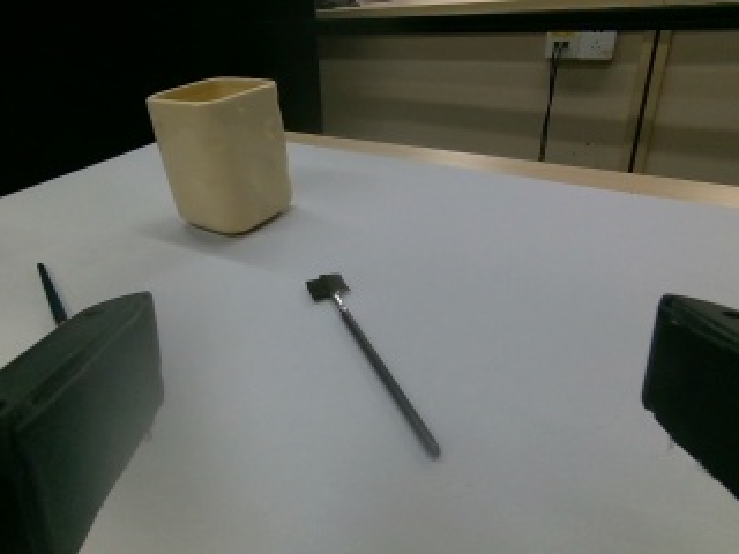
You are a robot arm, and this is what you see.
distance camera pixel 289,84
[1] 37 cm
[2] 127 cm
[3] 84 cm
[4] 56 cm
2

camera to pixel 412,301 distance pls
[1] 149 cm
[2] 69 cm
[3] 32 cm
3

depth from camera for pixel 451,148
[1] 87 cm
[2] 165 cm
2

How far away from the viewer does pixel 167,118 sit?
[1] 38 cm
[2] 23 cm
1

